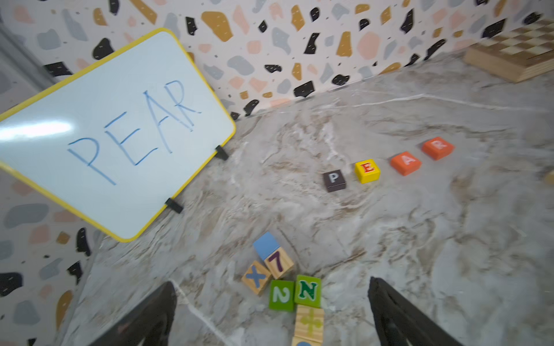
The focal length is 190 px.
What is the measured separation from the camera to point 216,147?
41.0cm

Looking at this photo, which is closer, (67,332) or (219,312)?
(219,312)

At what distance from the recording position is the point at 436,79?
433mm

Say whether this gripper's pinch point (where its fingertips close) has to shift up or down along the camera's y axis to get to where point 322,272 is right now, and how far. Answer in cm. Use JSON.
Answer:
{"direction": "down", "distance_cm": 6.2}

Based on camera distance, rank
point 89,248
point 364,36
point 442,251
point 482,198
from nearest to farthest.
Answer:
point 442,251 → point 482,198 → point 89,248 → point 364,36

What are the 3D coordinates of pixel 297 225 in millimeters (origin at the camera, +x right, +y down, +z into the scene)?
(36, 65, 298)

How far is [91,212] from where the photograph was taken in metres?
0.288

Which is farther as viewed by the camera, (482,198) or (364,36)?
(364,36)

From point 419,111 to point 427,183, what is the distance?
172mm

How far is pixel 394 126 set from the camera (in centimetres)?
37.7

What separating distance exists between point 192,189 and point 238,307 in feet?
0.744

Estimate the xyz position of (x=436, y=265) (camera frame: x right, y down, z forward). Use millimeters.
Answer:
(194, 96, 232)

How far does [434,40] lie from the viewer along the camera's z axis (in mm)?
493

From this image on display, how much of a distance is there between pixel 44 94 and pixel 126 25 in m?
0.210

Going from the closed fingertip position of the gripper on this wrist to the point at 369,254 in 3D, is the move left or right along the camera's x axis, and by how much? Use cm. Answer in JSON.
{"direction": "right", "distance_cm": 12.5}

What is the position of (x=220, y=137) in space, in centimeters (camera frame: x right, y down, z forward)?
(-11.3, -8.4, 41.7)

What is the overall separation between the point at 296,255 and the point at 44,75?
1.891ft

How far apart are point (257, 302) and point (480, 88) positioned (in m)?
0.557

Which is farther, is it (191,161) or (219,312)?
(191,161)

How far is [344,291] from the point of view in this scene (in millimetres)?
235

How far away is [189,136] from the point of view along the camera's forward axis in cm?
37.4

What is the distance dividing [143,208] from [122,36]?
0.319 meters

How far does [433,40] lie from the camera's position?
493 millimetres

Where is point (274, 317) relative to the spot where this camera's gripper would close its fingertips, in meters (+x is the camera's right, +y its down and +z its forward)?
(0.001, 0.104, 0.138)

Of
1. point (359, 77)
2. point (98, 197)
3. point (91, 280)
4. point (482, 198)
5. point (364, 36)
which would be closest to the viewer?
point (482, 198)

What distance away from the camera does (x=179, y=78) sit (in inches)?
13.98

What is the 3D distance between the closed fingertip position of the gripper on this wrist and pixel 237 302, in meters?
0.190
